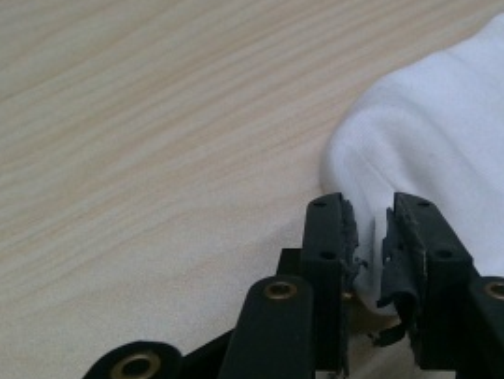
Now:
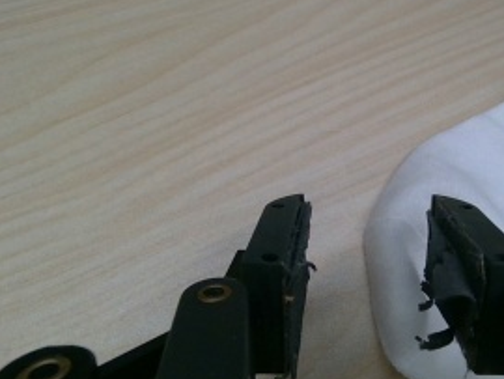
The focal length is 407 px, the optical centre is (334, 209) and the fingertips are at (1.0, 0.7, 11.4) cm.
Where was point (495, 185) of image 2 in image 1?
[451, 118]
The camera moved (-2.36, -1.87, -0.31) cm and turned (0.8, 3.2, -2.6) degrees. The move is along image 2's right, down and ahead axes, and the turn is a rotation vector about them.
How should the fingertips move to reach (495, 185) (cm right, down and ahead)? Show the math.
Match in image 1: (451, 118)
Lens distortion: small
Corrected for the turn = (451, 118) rotated by (-0.8, -3.2, 2.6) degrees = (430, 130)
Disparity in x = 430 - 495 = -65 px
Pixels from centre = 430 - 334 = 96 px
Depth = (focal length × move right - pixels from centre × move ahead) / disparity = (407 × (-2.36) - 96 × (-0.31)) / (-65) = (-960.52 - (-29.76)) / (-65) = -930.76 / (-65) = 14.3 cm
Right of the camera = (x - centre x) × depth / focal length = (495 - 334) × 14.3 / 407 = 5.7 cm
Down from the camera = (y - centre y) × depth / focal length = (185 - 209) × 14.3 / 407 = -0.8 cm
From the fingertips = (right, down, depth) - fingertips = (5.7, -0.8, 14.3) - (1.0, 0.7, 11.4) = (4.7, -1.5, 2.9) cm
Between the fingers? no
